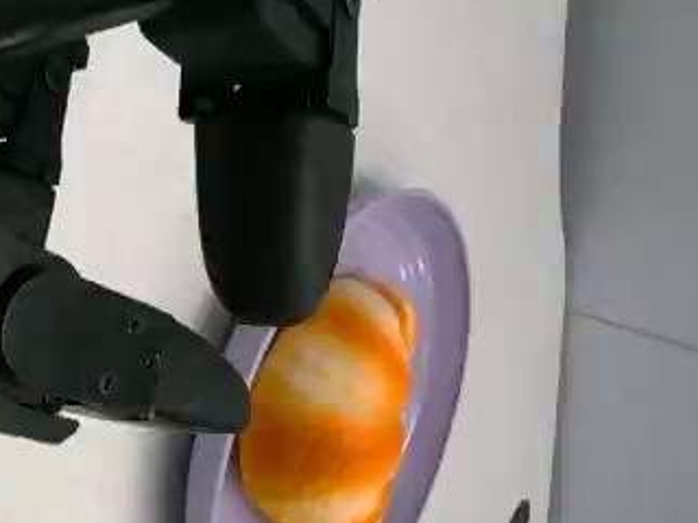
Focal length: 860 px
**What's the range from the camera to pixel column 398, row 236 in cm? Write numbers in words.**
thirty-seven centimetres

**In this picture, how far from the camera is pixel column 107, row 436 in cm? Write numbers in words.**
twenty-six centimetres

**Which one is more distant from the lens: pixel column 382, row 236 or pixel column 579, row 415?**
pixel column 579, row 415

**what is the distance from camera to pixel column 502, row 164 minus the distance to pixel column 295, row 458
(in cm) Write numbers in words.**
nineteen centimetres

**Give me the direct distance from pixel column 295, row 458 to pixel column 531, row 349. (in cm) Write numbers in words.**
thirty-four centimetres

